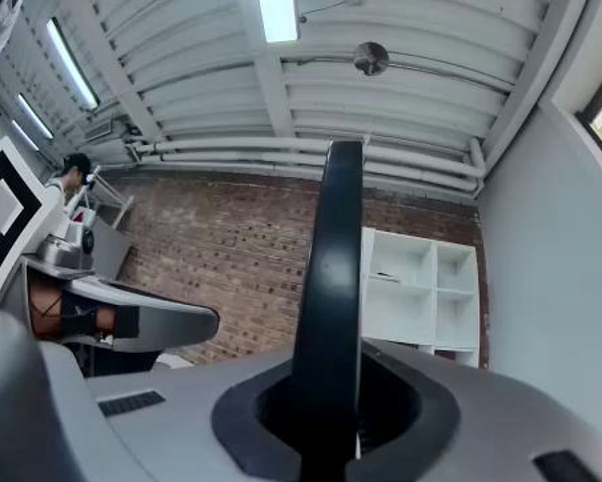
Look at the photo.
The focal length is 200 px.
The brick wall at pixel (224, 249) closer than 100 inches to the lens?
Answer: Yes
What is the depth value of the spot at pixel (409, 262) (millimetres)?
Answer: The distance from the camera to the spot at pixel (409, 262) is 1306 millimetres.
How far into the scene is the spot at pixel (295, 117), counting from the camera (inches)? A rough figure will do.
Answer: The camera is separated from the spot at pixel (295, 117) by 70 inches.
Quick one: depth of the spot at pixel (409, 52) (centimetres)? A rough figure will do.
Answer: The spot at pixel (409, 52) is at a depth of 93 centimetres.
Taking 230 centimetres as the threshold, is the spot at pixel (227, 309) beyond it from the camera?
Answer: No
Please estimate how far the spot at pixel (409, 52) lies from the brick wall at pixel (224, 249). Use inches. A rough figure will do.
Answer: The straight-line distance between the spot at pixel (409, 52) and the brick wall at pixel (224, 249) is 83 inches.
